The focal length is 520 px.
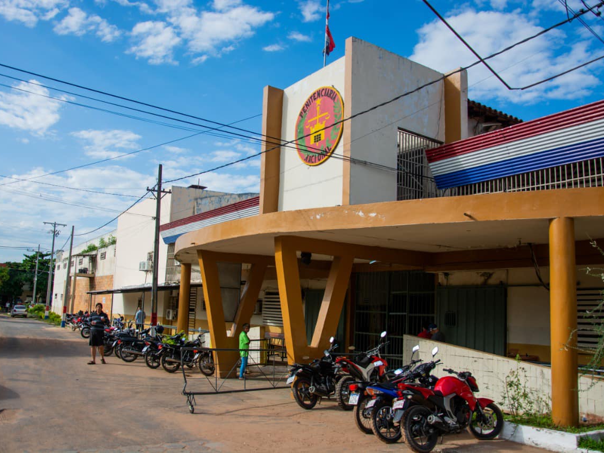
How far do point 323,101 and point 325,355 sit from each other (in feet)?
25.1

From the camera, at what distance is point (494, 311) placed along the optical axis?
1193 cm

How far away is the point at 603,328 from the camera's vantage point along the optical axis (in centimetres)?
689

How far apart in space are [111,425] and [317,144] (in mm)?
9351

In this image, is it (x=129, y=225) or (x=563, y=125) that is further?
(x=129, y=225)

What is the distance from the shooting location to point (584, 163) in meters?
10.4

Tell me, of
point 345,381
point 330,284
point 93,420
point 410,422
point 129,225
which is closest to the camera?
point 410,422

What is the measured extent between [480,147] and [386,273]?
4603mm

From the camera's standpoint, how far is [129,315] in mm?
31677

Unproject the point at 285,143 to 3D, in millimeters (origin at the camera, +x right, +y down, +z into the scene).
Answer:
(-521, -2555, 16061)

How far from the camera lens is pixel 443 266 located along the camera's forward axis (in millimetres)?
12462

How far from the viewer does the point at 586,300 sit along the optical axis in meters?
10.4

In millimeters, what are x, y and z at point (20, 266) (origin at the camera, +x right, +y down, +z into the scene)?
(-39867, 5653, 74275)

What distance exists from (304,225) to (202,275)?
200 inches

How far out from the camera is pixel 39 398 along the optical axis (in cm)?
916

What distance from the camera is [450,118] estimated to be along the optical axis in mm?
15378

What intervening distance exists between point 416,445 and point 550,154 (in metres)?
7.10

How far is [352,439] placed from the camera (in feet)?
23.5

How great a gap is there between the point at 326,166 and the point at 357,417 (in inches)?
314

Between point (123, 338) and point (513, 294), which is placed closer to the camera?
point (513, 294)

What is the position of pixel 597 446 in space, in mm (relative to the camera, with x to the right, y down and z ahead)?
(3572, 2655, 6337)

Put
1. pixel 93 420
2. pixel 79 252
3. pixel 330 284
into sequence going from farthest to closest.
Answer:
pixel 79 252 → pixel 330 284 → pixel 93 420

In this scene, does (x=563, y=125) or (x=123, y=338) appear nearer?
(x=563, y=125)
